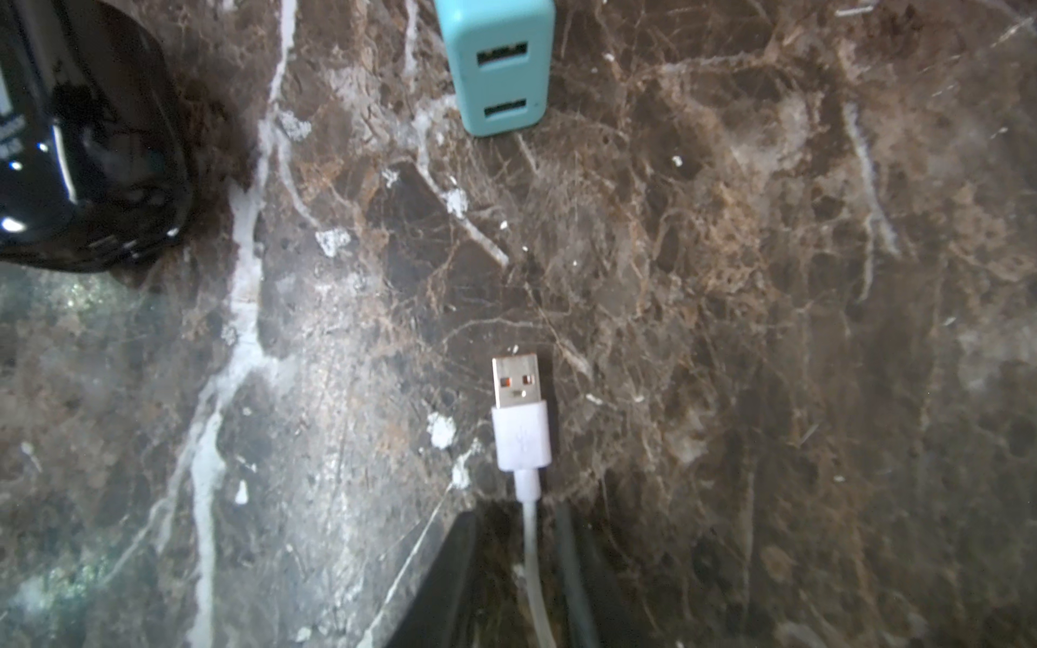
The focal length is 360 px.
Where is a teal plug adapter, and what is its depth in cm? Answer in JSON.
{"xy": [498, 34], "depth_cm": 8.3}
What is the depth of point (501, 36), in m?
0.084
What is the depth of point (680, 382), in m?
0.104
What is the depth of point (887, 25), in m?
0.120
